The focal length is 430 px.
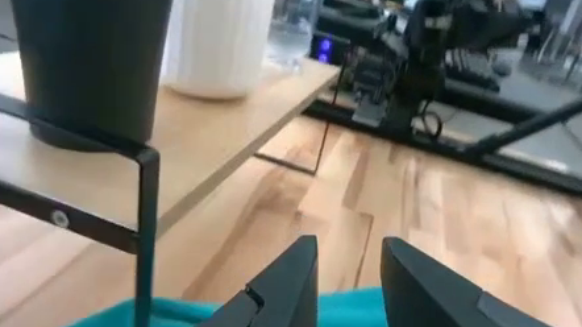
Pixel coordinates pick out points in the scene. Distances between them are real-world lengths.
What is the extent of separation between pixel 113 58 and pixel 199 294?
243mm

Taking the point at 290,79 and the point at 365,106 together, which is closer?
the point at 290,79

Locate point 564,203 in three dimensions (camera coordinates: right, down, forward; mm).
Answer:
(508, 74, 761)

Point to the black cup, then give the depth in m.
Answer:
[91,29], 0.193 m

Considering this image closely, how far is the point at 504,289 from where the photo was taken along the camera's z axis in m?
0.485

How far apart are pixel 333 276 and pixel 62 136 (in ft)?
1.027

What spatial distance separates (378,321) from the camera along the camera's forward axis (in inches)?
13.37

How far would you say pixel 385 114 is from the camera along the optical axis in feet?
2.967

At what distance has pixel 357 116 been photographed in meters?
0.885

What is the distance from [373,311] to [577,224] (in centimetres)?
53.4

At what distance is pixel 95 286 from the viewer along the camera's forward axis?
360 millimetres

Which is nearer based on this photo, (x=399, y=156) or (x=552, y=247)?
(x=552, y=247)

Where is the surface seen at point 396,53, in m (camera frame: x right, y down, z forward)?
(0.187, -0.193, 0.748)

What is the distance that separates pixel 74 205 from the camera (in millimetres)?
177

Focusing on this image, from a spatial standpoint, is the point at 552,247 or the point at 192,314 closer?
the point at 192,314

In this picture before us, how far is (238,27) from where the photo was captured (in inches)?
11.33

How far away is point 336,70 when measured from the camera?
0.569 m

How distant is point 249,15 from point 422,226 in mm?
404
